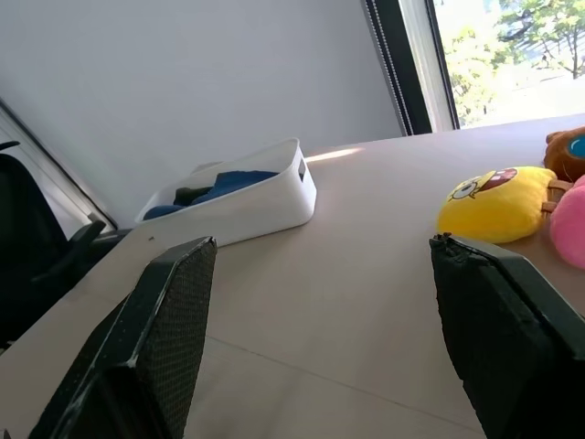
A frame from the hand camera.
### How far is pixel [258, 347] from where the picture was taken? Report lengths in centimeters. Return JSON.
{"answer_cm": 33.6}

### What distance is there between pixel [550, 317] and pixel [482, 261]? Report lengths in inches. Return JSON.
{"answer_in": 0.7}

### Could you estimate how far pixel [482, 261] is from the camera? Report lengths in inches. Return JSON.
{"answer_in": 2.9}

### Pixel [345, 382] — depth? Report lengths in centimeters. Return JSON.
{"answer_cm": 26.8}

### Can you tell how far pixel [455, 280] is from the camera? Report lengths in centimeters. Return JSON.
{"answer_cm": 8.3}

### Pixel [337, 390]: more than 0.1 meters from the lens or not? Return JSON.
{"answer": true}

